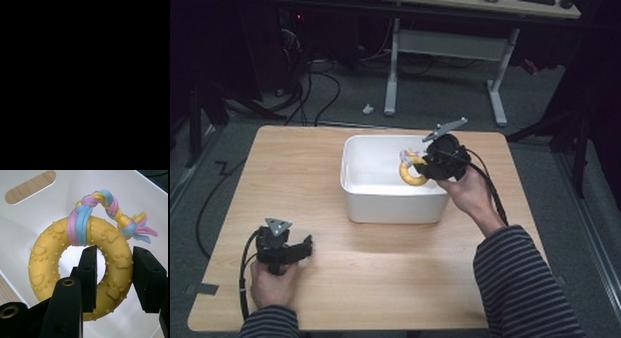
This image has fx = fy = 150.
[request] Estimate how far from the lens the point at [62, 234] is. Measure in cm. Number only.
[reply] 9.8
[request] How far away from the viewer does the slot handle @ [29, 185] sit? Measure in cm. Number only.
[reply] 36.7
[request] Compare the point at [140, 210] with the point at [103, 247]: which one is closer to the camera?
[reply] point at [103, 247]
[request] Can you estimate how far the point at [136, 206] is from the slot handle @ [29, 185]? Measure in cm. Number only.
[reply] 26.7
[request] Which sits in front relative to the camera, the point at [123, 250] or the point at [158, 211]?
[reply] point at [123, 250]
